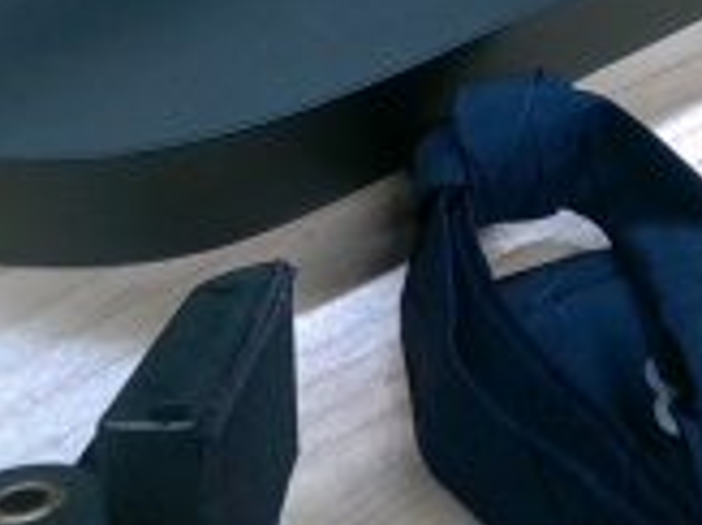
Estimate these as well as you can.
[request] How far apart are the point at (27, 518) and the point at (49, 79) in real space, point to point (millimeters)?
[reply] 101 millimeters
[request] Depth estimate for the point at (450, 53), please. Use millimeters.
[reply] 125 millimeters
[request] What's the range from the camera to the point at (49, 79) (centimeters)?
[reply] 15.1 centimeters
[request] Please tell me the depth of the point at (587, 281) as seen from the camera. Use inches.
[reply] 5.2 inches
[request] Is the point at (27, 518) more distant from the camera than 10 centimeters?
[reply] no
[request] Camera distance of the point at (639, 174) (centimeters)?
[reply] 12.0 centimeters
